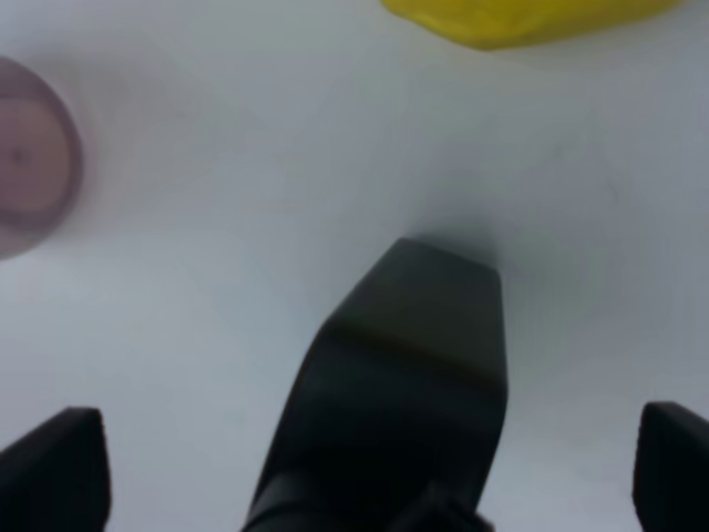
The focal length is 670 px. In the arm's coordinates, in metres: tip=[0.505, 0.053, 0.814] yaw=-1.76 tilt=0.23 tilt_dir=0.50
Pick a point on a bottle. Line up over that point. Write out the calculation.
Bottle: at (399, 377)
Spot straight below the gripper: (379, 442)
Error right in the picture ≈ 0.004 m
Error up in the picture ≈ 0.015 m
Picture right, in the arm's axes = (cos(yaw), sin(yaw)) = (cos(-1.76), sin(-1.76)) = (-0.188, -0.982)
Picture up, in the arm's axes = (-sin(yaw), cos(yaw)) = (0.982, -0.188)
Move = error right · picture right + error up · picture up = 0.004 · (-0.188, -0.982) + 0.015 · (0.982, -0.188) = (0.014, -0.007) m
New position = tip + move = (0.505, 0.053) + (0.014, -0.007) = (0.519, 0.046) m
Length of the move = √(0.014² + (-0.007)²) = 0.016 m
Lined up to begin with (within 0.02 m)? 0.016 < 0.02, so yes
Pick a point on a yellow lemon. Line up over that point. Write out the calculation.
Yellow lemon: at (521, 17)
Spot straight below the gripper: (379, 442)
Error right in the picture ≈ 0.025 m
Error up in the picture ≈ 0.077 m
Picture right, in the arm's axes = (cos(yaw), sin(yaw)) = (cos(-1.76), sin(-1.76)) = (-0.188, -0.982)
Picture up, in the arm's axes = (-sin(yaw), cos(yaw)) = (0.982, -0.188)
Move = error right · picture right + error up · picture up = 0.025 · (-0.188, -0.982) + 0.077 · (0.982, -0.188) = (0.071, -0.039) m
New position = tip + move = (0.505, 0.053) + (0.071, -0.039) = (0.576, 0.014) m
Length of the move = √(0.071² + (-0.039)²) = 0.081 m
Lined up to begin with (within 0.02 m)? 0.081 ≥ 0.02, so no
